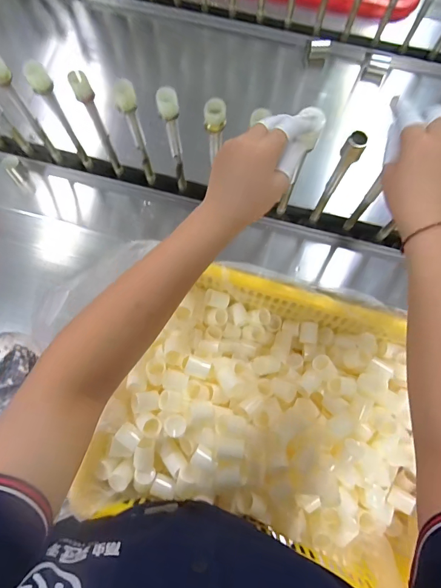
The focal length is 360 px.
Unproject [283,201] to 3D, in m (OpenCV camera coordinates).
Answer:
(0.090, -0.131, 0.517)

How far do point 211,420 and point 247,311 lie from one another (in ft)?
0.646

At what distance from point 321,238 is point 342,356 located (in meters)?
0.184

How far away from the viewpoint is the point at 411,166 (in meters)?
0.331

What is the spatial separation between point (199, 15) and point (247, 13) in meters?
0.089

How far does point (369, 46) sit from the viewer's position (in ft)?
2.053

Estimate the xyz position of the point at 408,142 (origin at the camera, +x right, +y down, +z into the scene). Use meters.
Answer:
(0.172, -0.138, 0.333)

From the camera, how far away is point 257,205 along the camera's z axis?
13.50 inches

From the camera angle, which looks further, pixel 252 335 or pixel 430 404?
pixel 252 335

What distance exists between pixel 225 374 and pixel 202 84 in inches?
24.66

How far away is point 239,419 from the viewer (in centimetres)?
48.6

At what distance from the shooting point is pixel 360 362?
0.534 meters

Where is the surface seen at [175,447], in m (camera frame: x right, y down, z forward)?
(-0.060, 0.206, 0.489)

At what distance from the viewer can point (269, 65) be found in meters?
0.705

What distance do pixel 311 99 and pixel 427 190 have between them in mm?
496

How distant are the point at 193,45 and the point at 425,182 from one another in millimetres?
591

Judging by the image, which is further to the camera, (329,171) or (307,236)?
(329,171)

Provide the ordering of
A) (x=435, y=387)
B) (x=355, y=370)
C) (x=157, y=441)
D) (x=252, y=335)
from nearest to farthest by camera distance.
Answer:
(x=435, y=387), (x=157, y=441), (x=355, y=370), (x=252, y=335)

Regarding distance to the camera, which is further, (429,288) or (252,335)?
(252,335)

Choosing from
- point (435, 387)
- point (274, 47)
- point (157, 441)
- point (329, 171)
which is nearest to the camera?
point (435, 387)

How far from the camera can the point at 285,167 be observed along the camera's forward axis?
0.360 meters

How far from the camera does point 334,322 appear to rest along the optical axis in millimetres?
556

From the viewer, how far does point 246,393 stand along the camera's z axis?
0.511m
